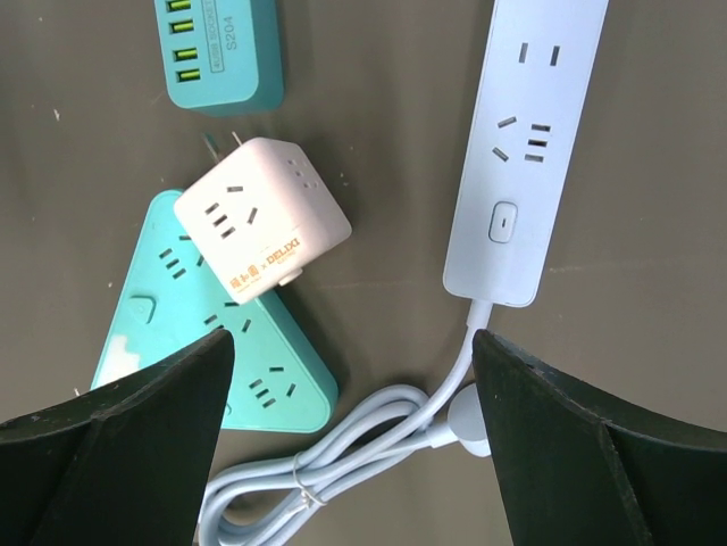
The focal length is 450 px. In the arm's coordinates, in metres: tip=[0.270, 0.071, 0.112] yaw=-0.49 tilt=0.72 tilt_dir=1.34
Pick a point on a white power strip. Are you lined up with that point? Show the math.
White power strip: at (543, 40)
Spot straight below the gripper: (394, 282)
Error right in the picture ≈ 0.064 m
Error up in the picture ≈ 0.111 m
Picture right, in the arm's axes = (cos(yaw), sin(yaw)) = (cos(-0.49), sin(-0.49)) = (0.882, -0.471)
Picture up, in the arm's axes = (-sin(yaw), cos(yaw)) = (0.471, 0.882)
Move = error right · picture right + error up · picture up = 0.064 · (0.882, -0.471) + 0.111 · (0.471, 0.882) = (0.109, 0.068) m
Goal = tip + move = (0.270, 0.071) + (0.109, 0.068) = (0.379, 0.139) m
Distance to move = √(0.109² + 0.068²) = 0.128 m
Lined up (within 0.02 m)? 0.128 ≥ 0.02, so no
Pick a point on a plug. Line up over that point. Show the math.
Plug: at (261, 215)
Spot straight below the gripper: (394, 282)
Error right in the picture ≈ -0.051 m
Error up in the picture ≈ 0.038 m
Picture right, in the arm's axes = (cos(yaw), sin(yaw)) = (cos(-0.49), sin(-0.49)) = (0.882, -0.471)
Picture up, in the arm's axes = (-sin(yaw), cos(yaw)) = (0.471, 0.882)
Move = error right · picture right + error up · picture up = -0.051 · (0.882, -0.471) + 0.038 · (0.471, 0.882) = (-0.027, 0.058) m
Goal = tip + move = (0.270, 0.071) + (-0.027, 0.058) = (0.243, 0.129) m
Distance to move = √((-0.027)² + 0.058²) = 0.064 m
Lined up before moving (within 0.02 m)? 0.064 ≥ 0.02, so no
